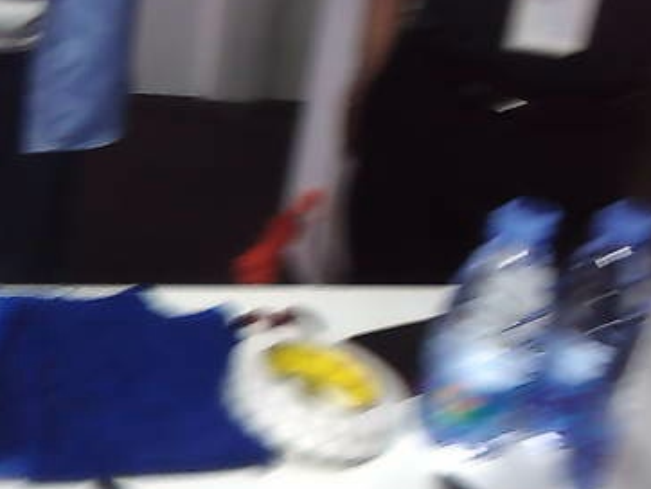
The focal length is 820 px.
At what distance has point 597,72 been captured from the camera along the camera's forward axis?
91.8cm

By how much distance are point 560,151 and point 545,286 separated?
1.673 ft

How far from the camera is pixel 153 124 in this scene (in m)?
3.105

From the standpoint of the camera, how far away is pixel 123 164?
2727mm

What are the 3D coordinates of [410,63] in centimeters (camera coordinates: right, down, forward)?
(10.2, -21.7, 100.7)

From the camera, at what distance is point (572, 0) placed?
34.26 inches

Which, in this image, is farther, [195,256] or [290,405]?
[195,256]

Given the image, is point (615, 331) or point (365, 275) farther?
point (365, 275)

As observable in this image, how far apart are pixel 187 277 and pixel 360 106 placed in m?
1.140

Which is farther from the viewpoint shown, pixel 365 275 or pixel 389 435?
pixel 365 275

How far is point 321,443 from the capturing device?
49.0 cm

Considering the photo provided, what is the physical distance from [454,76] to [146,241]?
146.5 centimetres

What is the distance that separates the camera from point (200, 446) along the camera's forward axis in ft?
1.541

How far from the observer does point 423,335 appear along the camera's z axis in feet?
2.113

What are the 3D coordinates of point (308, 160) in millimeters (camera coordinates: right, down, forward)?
(-47, -229, 2249)

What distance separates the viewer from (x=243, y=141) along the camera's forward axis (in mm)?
3070

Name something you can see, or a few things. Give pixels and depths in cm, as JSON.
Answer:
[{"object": "blue cloth", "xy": [69, 382], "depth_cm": 49.7}]

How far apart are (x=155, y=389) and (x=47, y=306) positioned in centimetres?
12.2
